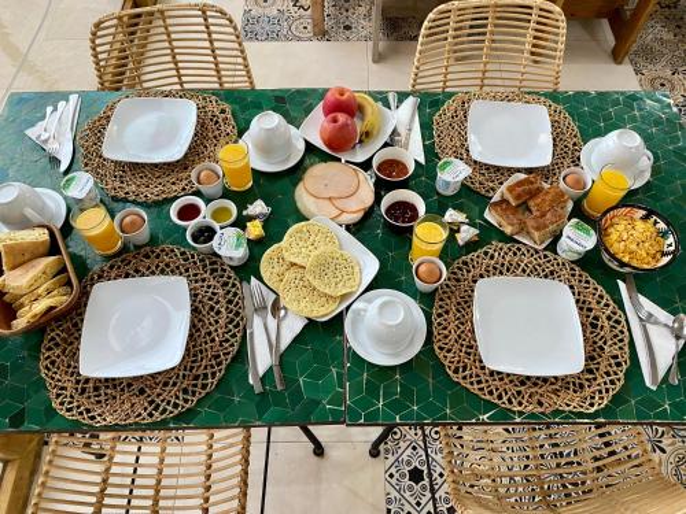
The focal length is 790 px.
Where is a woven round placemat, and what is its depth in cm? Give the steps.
Pixel: (158, 385)
Edges: (56, 409), (239, 281)
Size in the image = √((239 - 56)² + (409 - 281)²) = 223 px
Actual size ≈ 40.1 cm
Depth = focal length × actual size / size in the image = 790 × 40.1 / 223 = 142.1 cm
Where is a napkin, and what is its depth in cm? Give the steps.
Pixel: (655, 333)
Edges: (618, 280), (664, 373)
Size in the image = √((664 - 618)² + (373 - 280)²) = 104 px
Actual size ≈ 19.1 cm
Depth = focal length × actual size / size in the image = 790 × 19.1 / 104 = 145.1 cm
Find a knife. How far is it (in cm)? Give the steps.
Pixel: (251, 337)
Edges: (246, 283), (255, 392)
Size in the image = √((255 - 246)² + (392 - 283)²) = 109 px
Actual size ≈ 20.5 cm
Depth = focal length × actual size / size in the image = 790 × 20.5 / 109 = 148.6 cm
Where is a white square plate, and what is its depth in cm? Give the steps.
Pixel: (135, 326)
Edges: (78, 365), (187, 291)
Size in the image = √((187 - 78)² + (365 - 291)²) = 132 px
Actual size ≈ 24.1 cm
Depth = focal length × actual size / size in the image = 790 × 24.1 / 132 = 144.2 cm
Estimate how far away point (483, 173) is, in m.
1.639
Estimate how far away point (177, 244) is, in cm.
155.2
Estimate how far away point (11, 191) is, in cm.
148.8
